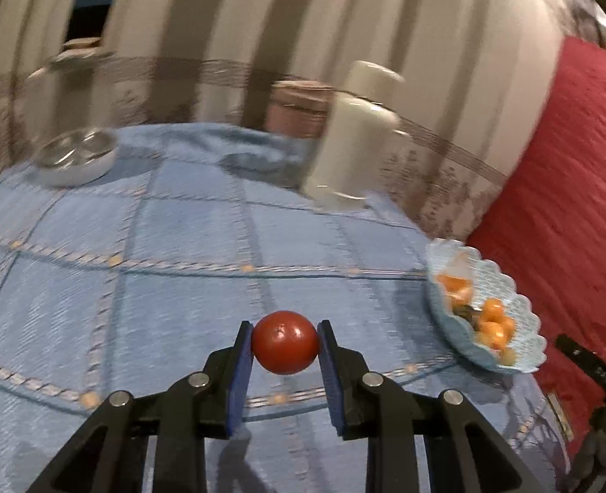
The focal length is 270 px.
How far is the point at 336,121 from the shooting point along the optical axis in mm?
378

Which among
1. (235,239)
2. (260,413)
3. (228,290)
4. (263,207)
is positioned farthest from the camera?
(263,207)

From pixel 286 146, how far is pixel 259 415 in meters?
0.389

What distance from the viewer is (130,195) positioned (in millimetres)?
284

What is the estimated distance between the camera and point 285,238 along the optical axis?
31.0cm

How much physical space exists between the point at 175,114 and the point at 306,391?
559mm

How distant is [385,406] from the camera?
65mm

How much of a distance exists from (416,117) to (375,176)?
1.047 feet

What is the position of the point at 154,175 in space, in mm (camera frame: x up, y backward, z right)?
(107, -340, -215)

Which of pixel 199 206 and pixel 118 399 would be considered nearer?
pixel 118 399

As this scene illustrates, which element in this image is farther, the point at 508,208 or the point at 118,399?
the point at 508,208

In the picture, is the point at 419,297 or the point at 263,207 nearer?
the point at 419,297

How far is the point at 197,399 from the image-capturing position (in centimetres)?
6.6

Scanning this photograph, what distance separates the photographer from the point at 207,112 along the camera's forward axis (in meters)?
0.437

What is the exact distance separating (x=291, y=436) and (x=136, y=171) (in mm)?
388

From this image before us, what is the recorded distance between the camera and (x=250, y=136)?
0.476m

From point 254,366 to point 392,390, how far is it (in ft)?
0.421

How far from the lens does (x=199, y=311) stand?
0.197 metres

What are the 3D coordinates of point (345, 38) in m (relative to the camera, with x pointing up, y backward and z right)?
(0.443, -0.444, 0.098)

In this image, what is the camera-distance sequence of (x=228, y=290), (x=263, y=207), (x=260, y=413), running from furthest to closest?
(x=263, y=207) → (x=228, y=290) → (x=260, y=413)

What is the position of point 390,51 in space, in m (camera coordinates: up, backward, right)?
(0.496, -0.526, 0.231)

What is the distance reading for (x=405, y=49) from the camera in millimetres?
511

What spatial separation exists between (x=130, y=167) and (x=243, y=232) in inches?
9.13
